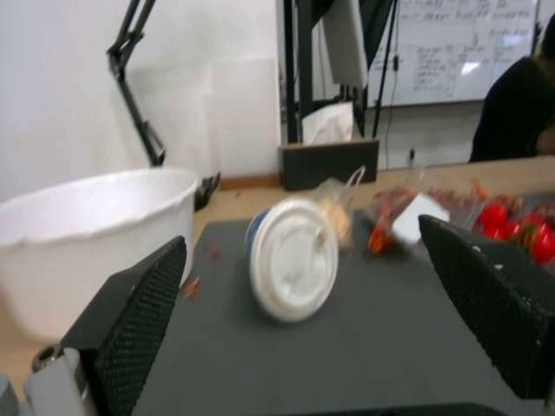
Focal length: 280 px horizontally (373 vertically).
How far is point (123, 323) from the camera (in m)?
0.08
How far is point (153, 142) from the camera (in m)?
0.61
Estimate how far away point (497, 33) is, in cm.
242.6
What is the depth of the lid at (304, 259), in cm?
28.6
